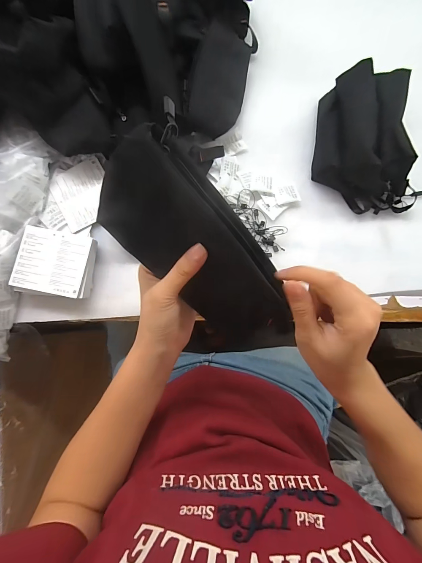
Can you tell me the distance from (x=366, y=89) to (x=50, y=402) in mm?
864

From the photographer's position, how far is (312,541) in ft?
0.629

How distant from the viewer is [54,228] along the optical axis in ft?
1.392

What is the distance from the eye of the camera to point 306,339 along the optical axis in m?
0.230

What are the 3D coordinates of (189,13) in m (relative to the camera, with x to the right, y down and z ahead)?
(-0.034, -0.421, 0.427)

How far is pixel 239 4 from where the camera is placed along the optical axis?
0.458 meters

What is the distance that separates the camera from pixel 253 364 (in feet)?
1.455

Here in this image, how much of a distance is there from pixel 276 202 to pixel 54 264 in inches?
13.70

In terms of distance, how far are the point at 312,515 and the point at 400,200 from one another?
44.8 cm

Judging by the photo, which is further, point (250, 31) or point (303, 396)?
point (250, 31)

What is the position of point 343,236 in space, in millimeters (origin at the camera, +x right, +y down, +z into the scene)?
(217, -74, 445)

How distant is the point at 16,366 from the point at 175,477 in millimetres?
505

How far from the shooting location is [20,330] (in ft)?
2.020

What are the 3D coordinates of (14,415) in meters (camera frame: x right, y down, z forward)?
(-0.411, 0.282, 0.571)

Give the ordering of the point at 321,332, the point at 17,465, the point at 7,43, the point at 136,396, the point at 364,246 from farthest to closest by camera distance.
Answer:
the point at 17,465 > the point at 364,246 > the point at 7,43 > the point at 136,396 > the point at 321,332

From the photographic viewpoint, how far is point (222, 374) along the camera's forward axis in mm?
393

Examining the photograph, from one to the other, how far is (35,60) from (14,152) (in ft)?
0.419

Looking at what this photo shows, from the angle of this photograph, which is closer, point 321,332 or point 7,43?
point 321,332

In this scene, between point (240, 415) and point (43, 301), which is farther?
point (43, 301)

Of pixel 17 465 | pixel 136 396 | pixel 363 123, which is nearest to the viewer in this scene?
pixel 136 396

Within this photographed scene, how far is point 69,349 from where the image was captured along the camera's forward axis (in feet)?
2.401

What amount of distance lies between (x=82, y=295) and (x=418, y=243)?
539 mm

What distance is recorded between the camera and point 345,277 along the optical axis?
43.2 centimetres
